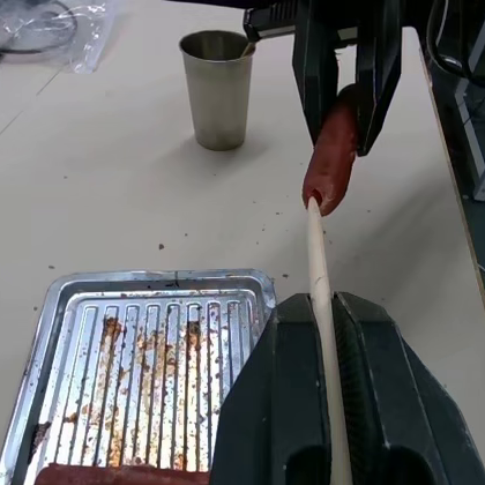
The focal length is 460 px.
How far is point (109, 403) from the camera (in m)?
0.245
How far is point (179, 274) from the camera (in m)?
0.305
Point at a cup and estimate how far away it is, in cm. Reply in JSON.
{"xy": [217, 87], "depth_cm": 37.5}
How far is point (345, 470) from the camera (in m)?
0.069
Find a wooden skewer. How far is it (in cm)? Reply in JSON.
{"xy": [319, 266], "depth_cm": 10.9}
